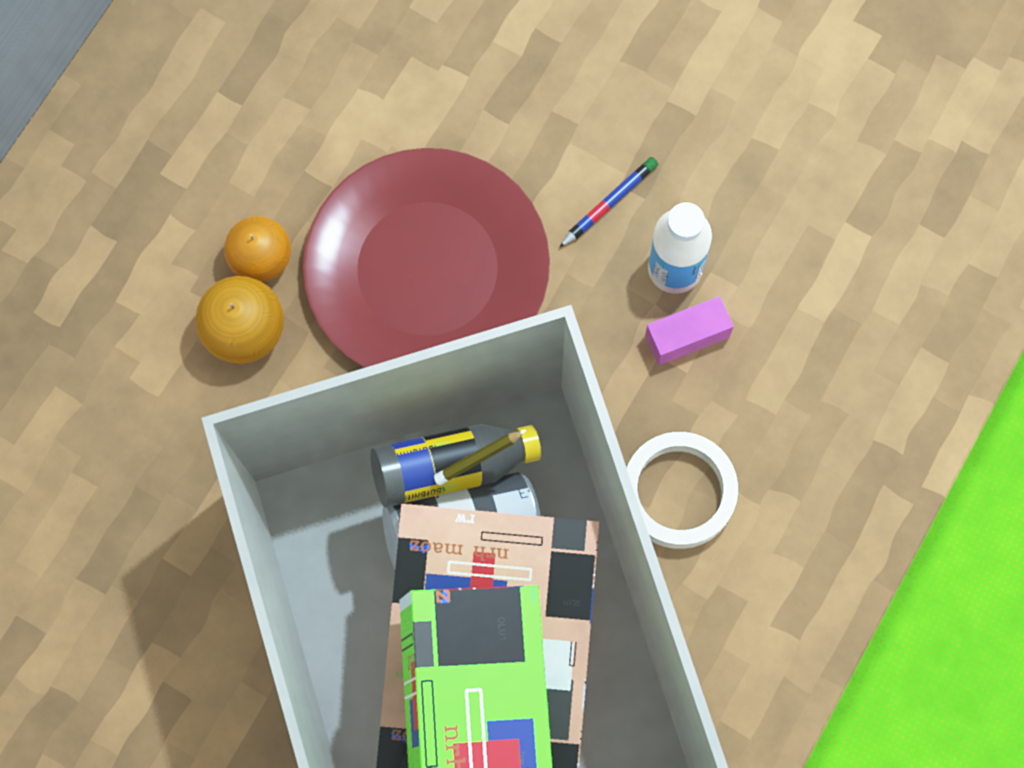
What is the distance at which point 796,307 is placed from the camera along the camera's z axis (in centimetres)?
163.9

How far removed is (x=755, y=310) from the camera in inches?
64.52

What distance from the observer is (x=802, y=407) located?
161.5 centimetres

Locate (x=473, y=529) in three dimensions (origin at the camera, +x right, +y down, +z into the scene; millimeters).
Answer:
(-31, 116, 1432)

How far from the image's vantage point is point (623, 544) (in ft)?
4.922

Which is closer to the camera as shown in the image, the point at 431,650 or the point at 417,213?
the point at 431,650

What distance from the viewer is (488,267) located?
1648 millimetres

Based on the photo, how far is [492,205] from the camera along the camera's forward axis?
165.7cm

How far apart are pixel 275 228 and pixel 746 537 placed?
50.1cm

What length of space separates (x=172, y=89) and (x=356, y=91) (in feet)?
0.571

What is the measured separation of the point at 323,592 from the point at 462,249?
13.28 inches

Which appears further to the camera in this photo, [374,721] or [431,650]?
[374,721]

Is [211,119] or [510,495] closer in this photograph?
[510,495]

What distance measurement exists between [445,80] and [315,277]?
232 millimetres

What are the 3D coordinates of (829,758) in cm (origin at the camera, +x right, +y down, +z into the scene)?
(38.2, 45.0, 216.7)

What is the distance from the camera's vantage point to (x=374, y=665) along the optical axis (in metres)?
1.558

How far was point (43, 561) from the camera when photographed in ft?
5.209
